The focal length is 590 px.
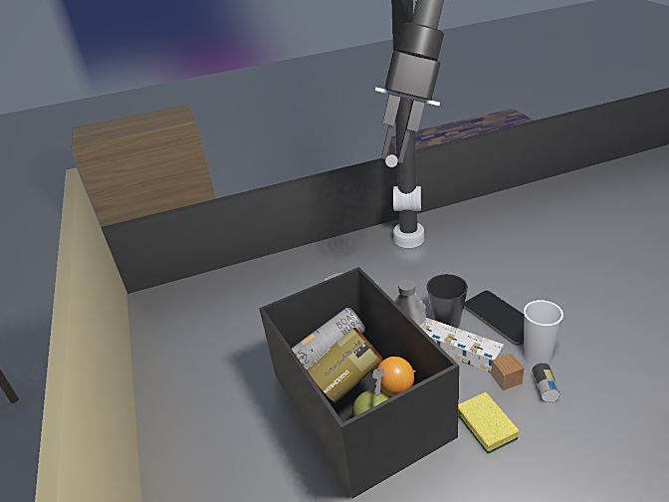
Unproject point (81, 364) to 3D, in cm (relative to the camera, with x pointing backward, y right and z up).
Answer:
(-81.6, -34.3, -15.3)

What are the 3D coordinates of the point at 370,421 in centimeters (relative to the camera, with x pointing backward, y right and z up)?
(-82.4, 5.1, -24.0)

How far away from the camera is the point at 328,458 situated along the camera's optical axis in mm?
954

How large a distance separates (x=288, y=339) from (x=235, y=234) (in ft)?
1.457

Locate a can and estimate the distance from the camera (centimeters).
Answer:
(343, 365), 93.5 centimeters

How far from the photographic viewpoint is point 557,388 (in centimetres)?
98.0

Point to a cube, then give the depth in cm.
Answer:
(507, 372), 101.0 cm

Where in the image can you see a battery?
(546, 382)

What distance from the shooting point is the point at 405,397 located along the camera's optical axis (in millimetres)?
837

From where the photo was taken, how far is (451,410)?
91.2cm

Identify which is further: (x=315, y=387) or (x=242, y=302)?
(x=242, y=302)

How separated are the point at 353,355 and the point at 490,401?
253mm

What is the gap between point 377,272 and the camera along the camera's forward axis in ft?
4.418

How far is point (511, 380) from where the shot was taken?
1.020 metres

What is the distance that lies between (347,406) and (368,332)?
168 millimetres

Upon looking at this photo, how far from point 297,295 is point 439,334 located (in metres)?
0.285

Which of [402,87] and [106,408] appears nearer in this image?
[106,408]

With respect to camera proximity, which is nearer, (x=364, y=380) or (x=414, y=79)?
(x=414, y=79)

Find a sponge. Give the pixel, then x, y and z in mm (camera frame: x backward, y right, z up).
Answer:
[487,422], at (-948, 250, -281)

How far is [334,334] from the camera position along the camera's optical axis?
1015mm

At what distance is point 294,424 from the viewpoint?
1.022m
